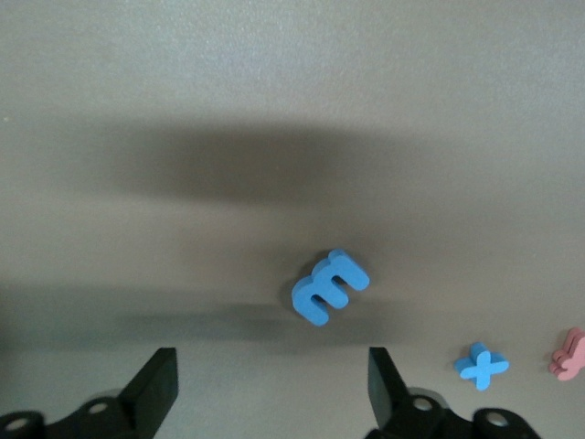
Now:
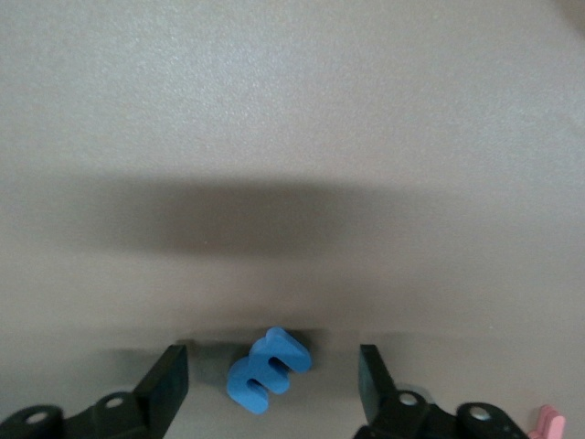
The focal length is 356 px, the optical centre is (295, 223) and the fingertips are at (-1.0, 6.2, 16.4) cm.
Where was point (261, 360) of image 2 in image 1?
[325, 278]
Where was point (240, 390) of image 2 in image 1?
[305, 304]
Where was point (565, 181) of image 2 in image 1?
out of view
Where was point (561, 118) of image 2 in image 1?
out of view
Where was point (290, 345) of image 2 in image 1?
[350, 264]
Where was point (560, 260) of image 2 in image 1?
out of view
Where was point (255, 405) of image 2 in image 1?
[317, 318]
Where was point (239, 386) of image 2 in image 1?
[304, 301]
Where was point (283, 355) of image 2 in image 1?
[345, 273]
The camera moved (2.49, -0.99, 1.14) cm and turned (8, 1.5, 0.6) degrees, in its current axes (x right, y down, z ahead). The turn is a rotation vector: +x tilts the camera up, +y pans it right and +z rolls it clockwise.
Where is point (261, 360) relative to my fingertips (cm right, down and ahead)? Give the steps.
Same point in image 1: (325, 278)
Lens distortion: small
Without the rotation = (325, 278) rotated by (-8, -1.5, -0.6) degrees = (317, 330)
Parallax in x = 317 − 261 = 56 px
Pixels from centre = 317 − 295 = 22 px
Depth = (focal length × move right − pixels from centre × move ahead) ÷ parallax = (356 × 2.49 − 22 × 1.14) ÷ 56 = (886.44 − 25.08) ÷ 56 = 861.36 ÷ 56 = 15.4 cm
Right of the camera = (x − centre x) × depth ÷ focal length = (261 − 295) × 15.4 ÷ 356 = -1.5 cm
Down from the camera = (y − centre y) × depth ÷ focal length = (360 − 223) × 15.4 ÷ 356 = 5.9 cm
Offset = (right, down, depth) − fingertips = (-1.5, 5.9, 15.4) − (-1.0, 6.2, 16.4) = (-0.5, -0.3, -1.0) cm
Between the fingers? yes
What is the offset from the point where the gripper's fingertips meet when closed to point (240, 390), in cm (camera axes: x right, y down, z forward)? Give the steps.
Same point in image 1: (305, 304)
Lens distortion: small
Without the rotation = (305, 304) rotated by (-8, -1.5, -0.6) degrees = (297, 358)
Parallax in x = 297 − 240 = 57 px
Pixels from centre = 297 − 295 = 2 px
Depth = (focal length × move right − pixels from centre × move ahead) ÷ parallax = (356 × 2.49 − 2 × 1.14) ÷ 57 = (886.44 − 2.28) ÷ 57 = 884.16 ÷ 57 = 15.5 cm
Right of the camera = (x − centre x) × depth ÷ focal length = (240 − 295) × 15.5 ÷ 356 = -2.4 cm
Down from the camera = (y − centre y) × depth ÷ focal length = (390 − 223) × 15.5 ÷ 356 = 7.3 cm
Offset = (right, down, depth) − fingertips = (-2.4, 7.3, 15.5) − (-1.0, 6.2, 16.4) = (-1.4, 1.1, -0.9) cm
Between the fingers? yes
